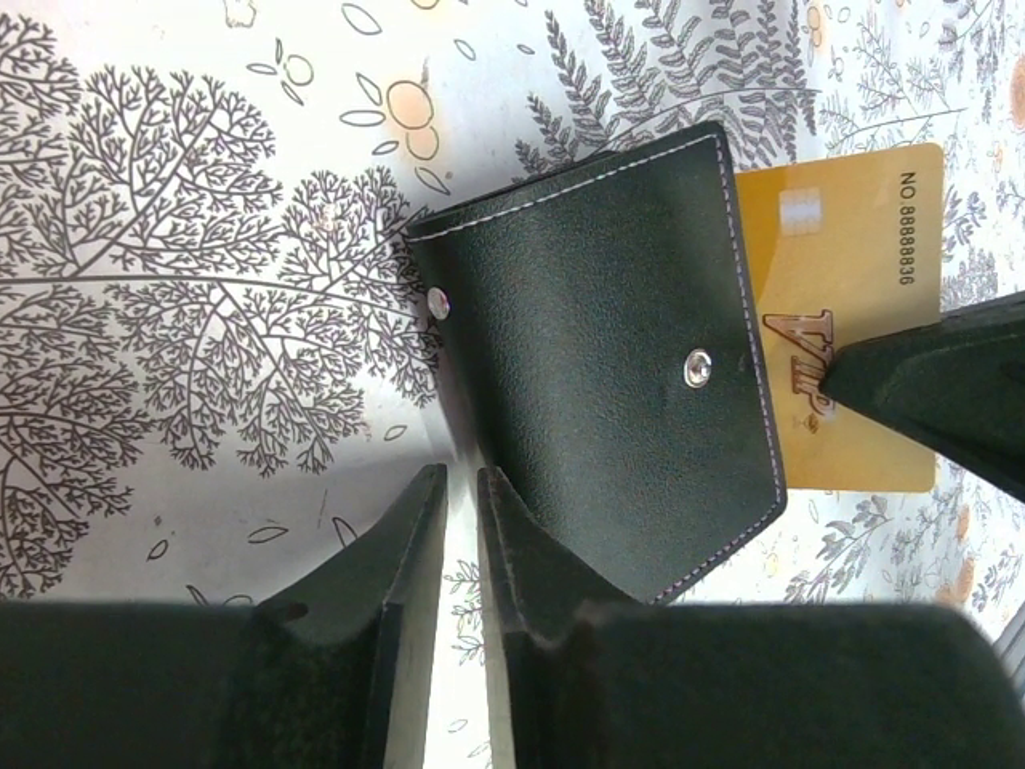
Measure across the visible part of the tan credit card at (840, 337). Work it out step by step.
Physical span ≈ 8.3 cm
Opposite edges: (840, 157), (840, 489)
Span in the image = 489 − 157 = 332 px
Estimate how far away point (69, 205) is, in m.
0.10
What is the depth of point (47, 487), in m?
0.11
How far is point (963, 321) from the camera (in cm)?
15.1
